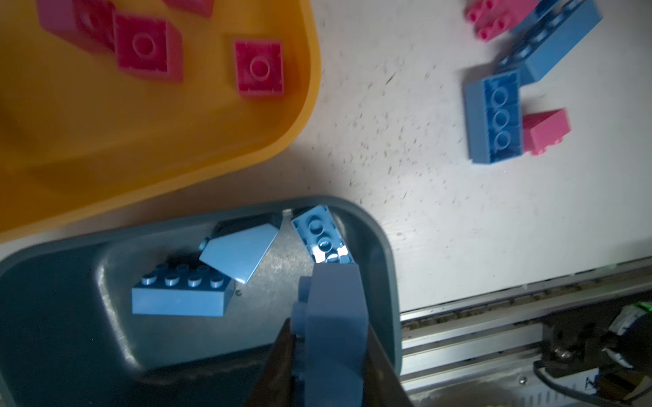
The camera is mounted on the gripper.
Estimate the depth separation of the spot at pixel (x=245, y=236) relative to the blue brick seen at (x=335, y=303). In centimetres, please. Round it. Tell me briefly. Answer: Just about 9 centimeters.
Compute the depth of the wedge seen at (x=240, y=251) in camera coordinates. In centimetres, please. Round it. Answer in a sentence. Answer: I'd estimate 17 centimeters.
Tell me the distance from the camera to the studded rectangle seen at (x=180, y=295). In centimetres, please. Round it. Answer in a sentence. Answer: It's roughly 17 centimeters from the lens.
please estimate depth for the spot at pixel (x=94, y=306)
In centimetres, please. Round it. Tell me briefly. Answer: 18 centimeters or so.
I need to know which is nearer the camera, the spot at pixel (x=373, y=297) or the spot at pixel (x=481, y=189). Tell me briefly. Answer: Going with the spot at pixel (x=373, y=297).
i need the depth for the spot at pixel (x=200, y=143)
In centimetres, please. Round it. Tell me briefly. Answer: Roughly 18 centimeters from the viewpoint.
